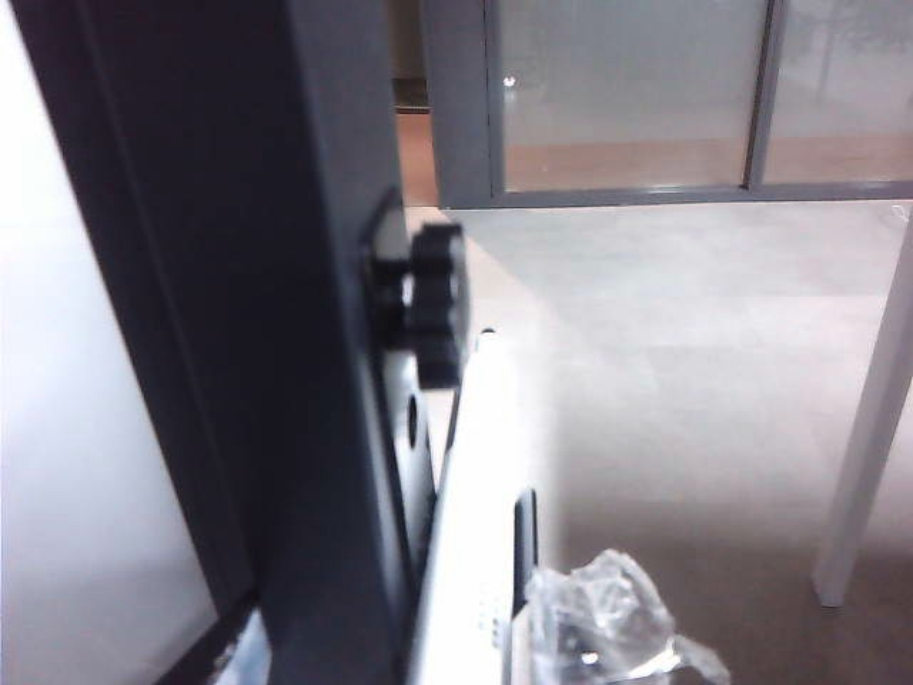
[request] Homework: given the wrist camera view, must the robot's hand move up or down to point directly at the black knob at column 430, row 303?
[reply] up
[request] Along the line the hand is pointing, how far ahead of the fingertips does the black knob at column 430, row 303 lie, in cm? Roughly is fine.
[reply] 1
